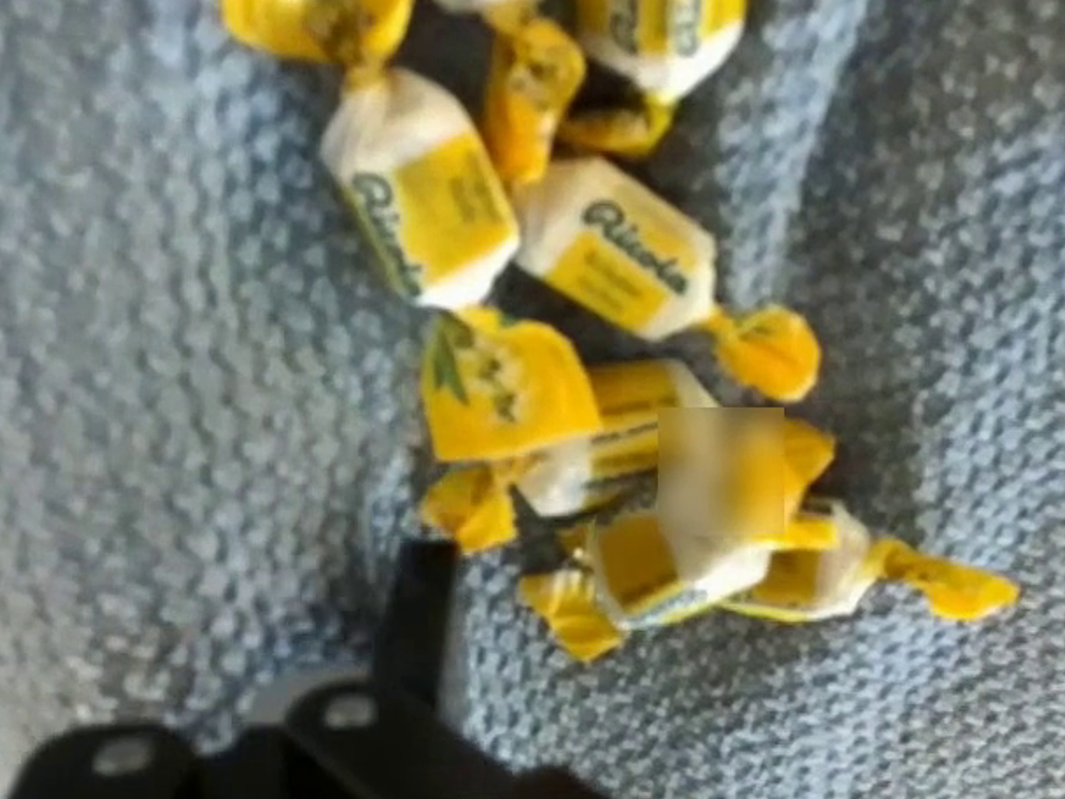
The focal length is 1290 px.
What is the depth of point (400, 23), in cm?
12.6
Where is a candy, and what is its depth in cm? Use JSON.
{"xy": [618, 248], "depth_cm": 14.3}
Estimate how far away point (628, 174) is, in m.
0.15
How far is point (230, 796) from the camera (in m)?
0.11
